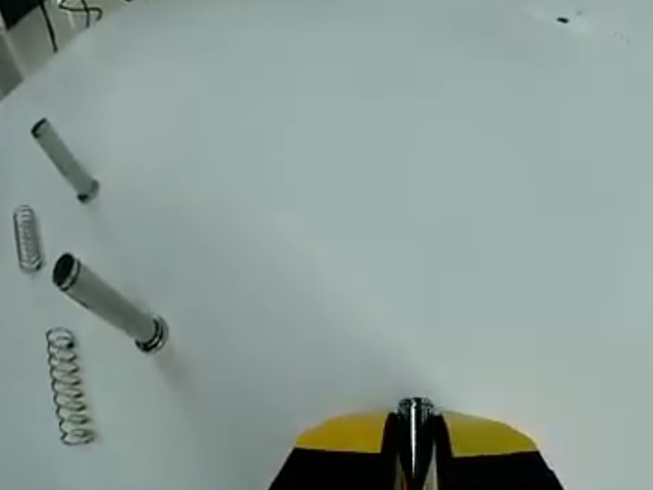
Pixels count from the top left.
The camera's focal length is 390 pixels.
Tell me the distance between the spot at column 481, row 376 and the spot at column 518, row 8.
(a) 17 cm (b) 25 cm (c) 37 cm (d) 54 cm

c

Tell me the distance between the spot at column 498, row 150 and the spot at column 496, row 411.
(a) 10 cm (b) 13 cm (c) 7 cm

b

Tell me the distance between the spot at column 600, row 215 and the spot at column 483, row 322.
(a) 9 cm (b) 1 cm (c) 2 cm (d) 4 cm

a

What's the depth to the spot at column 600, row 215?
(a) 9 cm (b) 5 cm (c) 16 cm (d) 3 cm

c

